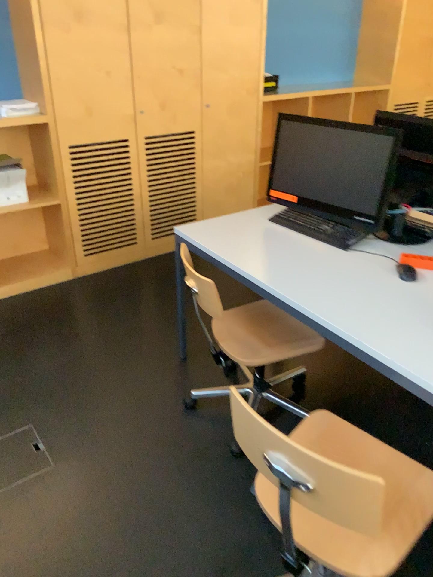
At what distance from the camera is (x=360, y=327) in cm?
144

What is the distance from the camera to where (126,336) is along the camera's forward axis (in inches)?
106

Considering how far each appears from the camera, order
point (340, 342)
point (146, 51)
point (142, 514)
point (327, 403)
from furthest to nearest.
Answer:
point (146, 51), point (327, 403), point (142, 514), point (340, 342)

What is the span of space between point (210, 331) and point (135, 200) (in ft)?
5.58

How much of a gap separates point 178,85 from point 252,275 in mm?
2050

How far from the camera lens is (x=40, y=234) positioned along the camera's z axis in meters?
3.46

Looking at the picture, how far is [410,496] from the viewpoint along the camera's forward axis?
1.21 meters

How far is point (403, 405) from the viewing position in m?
2.16

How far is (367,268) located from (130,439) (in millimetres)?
1179

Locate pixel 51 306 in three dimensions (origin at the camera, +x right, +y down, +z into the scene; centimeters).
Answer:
(-101, 15, 297)

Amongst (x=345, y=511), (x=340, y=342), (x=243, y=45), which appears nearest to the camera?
(x=345, y=511)

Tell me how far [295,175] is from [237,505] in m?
1.36

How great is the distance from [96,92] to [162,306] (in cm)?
139

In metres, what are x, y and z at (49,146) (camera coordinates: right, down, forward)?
(-1.02, -0.83, 2.93)

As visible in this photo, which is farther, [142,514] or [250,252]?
[250,252]

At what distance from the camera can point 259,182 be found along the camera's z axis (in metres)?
4.30

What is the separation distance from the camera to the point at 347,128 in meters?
1.92

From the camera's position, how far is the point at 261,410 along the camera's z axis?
6.23 feet

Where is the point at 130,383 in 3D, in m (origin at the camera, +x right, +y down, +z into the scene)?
(-0.41, 0.49, 2.32)

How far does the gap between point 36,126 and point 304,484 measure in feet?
9.18

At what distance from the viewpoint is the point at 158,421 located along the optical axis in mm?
2086

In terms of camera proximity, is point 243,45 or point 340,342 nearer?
point 340,342

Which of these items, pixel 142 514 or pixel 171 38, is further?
pixel 171 38
